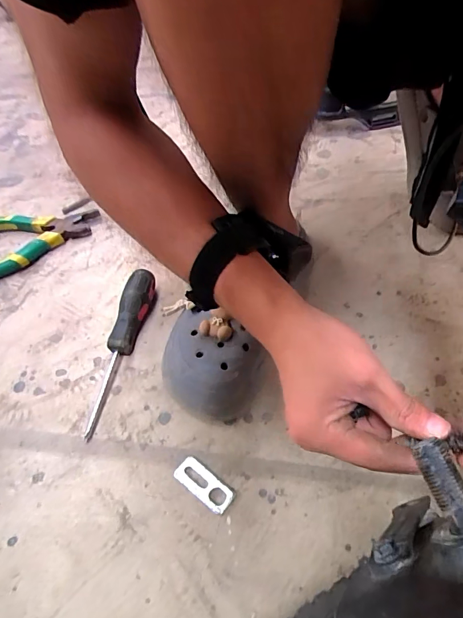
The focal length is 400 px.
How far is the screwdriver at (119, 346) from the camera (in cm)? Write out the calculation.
Opposite edges: (151, 272), (84, 440)
Real size parallel to the image plane: about 20.0 cm
Size in the image = sqrt((151 - 84)^2 + (440 - 272)^2) = 181 px
Depth = focal length * real size / size in the image = 400 * 20.0 / 181 = 44.2 cm
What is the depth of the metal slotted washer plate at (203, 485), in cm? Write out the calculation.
Opposite edges: (179, 464), (229, 506)
Real size parallel to the image plane: about 6.0 cm
Size in the image = sqrt((229 - 179)^2 + (506 - 464)^2) = 65 px
Depth = focal length * real size / size in the image = 400 * 6.0 / 65 = 36.9 cm
